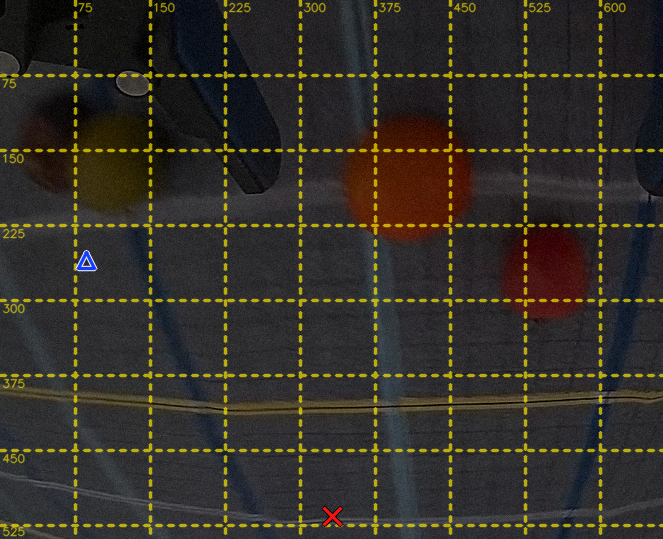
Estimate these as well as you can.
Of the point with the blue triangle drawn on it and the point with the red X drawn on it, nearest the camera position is the point with the blue triangle drawn on it.
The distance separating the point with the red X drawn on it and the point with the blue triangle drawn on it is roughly 212 mm.
